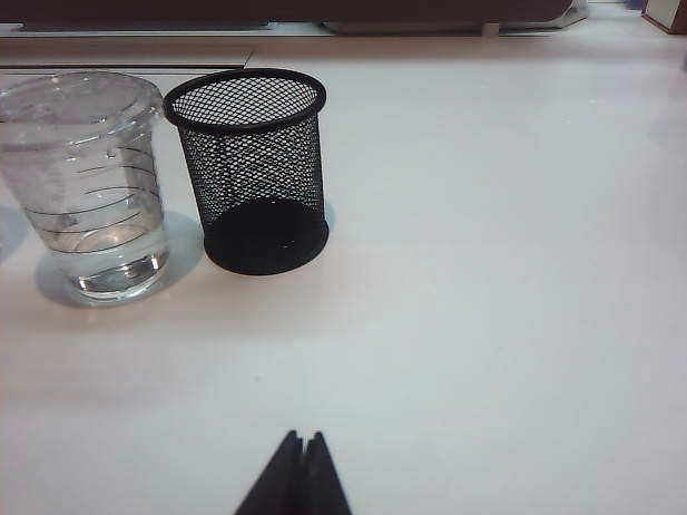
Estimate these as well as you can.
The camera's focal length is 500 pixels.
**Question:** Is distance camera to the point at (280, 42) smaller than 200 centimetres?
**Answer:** Yes.

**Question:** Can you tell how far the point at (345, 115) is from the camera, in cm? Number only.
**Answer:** 50.1

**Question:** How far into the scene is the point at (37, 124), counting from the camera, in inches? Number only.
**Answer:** 9.2

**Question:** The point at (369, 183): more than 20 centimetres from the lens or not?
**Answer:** Yes.

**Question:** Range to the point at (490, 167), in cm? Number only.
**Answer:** 41.6

